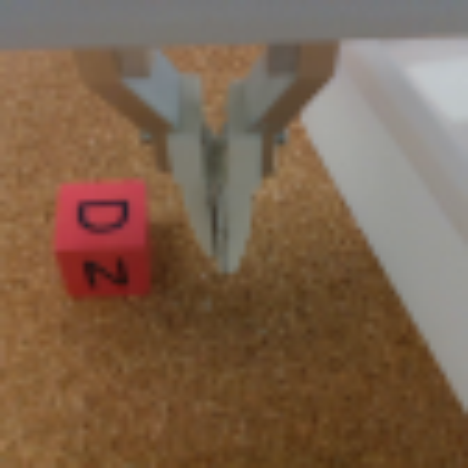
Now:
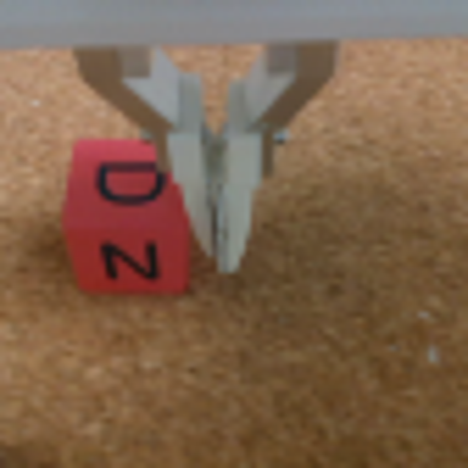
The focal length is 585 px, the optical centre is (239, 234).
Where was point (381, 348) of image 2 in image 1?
[172, 304]
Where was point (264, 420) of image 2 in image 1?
[82, 367]
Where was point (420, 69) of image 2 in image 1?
[217, 85]
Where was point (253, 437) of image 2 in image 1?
[73, 379]
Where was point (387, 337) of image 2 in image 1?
[177, 296]
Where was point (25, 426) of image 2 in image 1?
out of view
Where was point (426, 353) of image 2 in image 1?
[205, 303]
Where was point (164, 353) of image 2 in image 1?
[5, 331]
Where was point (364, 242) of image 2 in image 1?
[165, 228]
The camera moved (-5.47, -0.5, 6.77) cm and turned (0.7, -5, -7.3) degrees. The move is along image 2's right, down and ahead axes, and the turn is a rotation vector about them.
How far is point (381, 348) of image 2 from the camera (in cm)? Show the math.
Same point in image 1: (172, 304)
Lens distortion: small
With the camera's turn undone = (172, 304) rotated by (-0.7, 5, 7.3) degrees = (214, 305)
Disparity in x = 214 - 381 = -167 px
Pixels from centre = 214 - 239 = -25 px
Depth = (focal length × move right - pixels from centre × move ahead) / disparity = (585 × (-5.47) - (-25) × 6.77) / (-167) = (-3199.95 - (-169.25)) / (-167) = -3030.7 / (-167) = 18.1 cm
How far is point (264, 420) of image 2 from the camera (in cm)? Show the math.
Same point in image 1: (82, 367)
Lens distortion: small
With the camera's turn undone = (82, 367) rotated by (-0.7, 5, 7.3) degrees = (119, 354)
Disparity in x = 119 - 264 = -145 px
Pixels from centre = 119 - 239 = -120 px
Depth = (focal length × move right - pixels from centre × move ahead) / disparity = (585 × (-5.47) - (-120) × 6.77) / (-145) = (-3199.95 - (-812.4)) / (-145) = -2387.55 / (-145) = 16.5 cm
